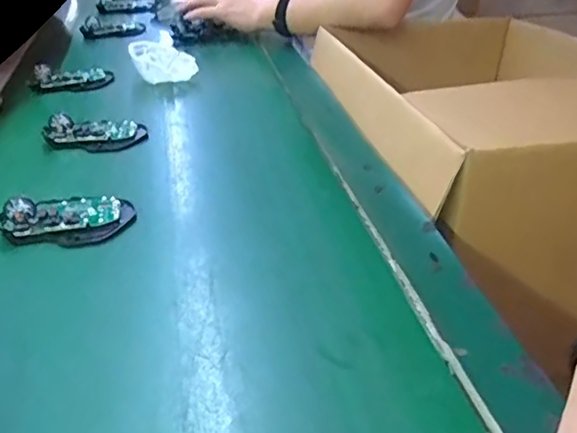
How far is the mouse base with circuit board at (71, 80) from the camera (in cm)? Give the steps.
Opposite edges: (33, 75), (114, 80)
True size ~ 12.5 cm
Size in pixels = sqrt((114 - 33)**2 + (80 - 75)**2) = 81 px
Focal length ~ 560 px
Distance from the camera = focal length * true size / size in pixels = 560 * 12.5 / 81 = 86.4 cm
